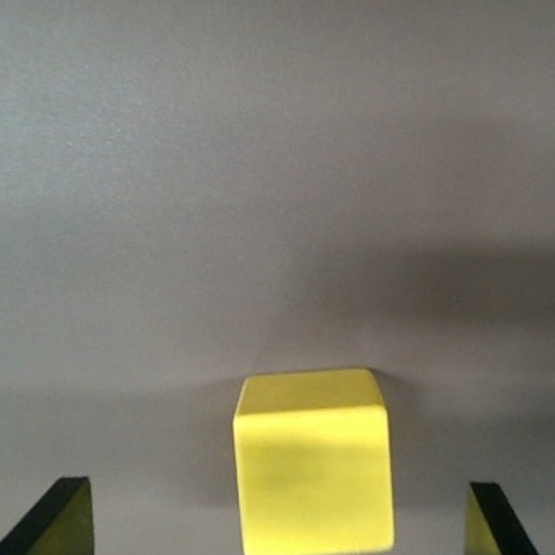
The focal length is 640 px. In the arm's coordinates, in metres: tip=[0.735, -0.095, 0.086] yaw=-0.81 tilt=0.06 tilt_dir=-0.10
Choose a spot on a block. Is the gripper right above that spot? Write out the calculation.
Block: pixel (312, 461)
Where the gripper would land: (286, 440)
Error right in the image ≈ 0.009 m
Error up in the image ≈ -0.007 m
Image right, in the arm's axes = (cos(yaw), sin(yaw)) = (cos(-0.81), sin(-0.81)) = (0.689, -0.724)
Image up, in the arm's axes = (-sin(yaw), cos(yaw)) = (0.724, 0.689)
Move = error right · image right + error up · image up = 0.009 · (0.689, -0.724) + (-0.007) · (0.724, 0.689) = (0.001, -0.011) m
New position = tip + move = (0.735, -0.095) + (0.001, -0.011) = (0.736, -0.106) m
Distance to move = √(0.001² + (-0.011)²) = 0.011 m
Lined up (within 0.02 m)? 0.011 < 0.02, so yes
